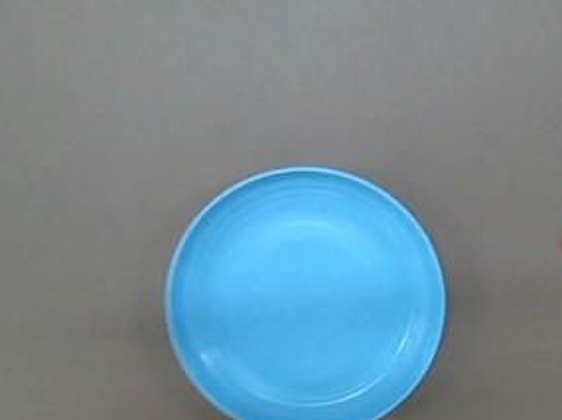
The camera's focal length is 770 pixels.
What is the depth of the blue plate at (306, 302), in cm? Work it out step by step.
Actual size ≈ 19.9 cm
Edge pixels: (164, 303), (446, 303)
Apparent size = 446 − 164 = 282 px
Distance = focal length × actual size ÷ apparent size = 770 × 19.9 ÷ 282 = 54.3 cm
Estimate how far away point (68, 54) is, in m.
0.524
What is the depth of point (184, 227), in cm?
55.2
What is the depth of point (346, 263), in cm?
55.3
